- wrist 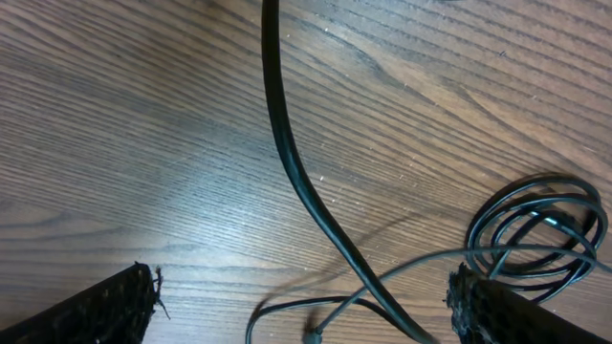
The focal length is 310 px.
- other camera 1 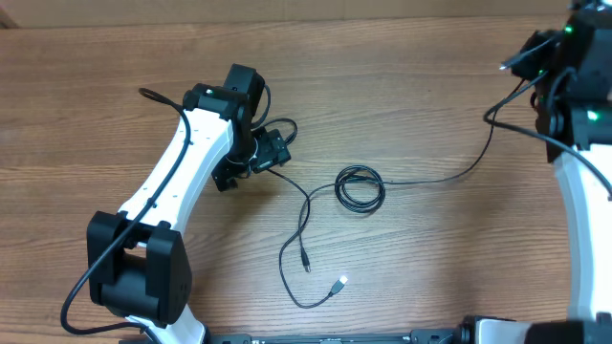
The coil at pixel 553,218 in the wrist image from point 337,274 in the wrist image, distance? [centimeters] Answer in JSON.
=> {"answer_cm": 16.8}
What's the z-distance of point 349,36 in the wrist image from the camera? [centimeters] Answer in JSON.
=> {"answer_cm": 16.0}
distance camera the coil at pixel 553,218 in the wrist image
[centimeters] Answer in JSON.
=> {"answer_cm": 23.2}
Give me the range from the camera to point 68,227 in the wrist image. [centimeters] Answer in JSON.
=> {"answer_cm": 19.8}
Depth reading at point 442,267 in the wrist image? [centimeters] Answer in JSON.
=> {"answer_cm": 25.4}
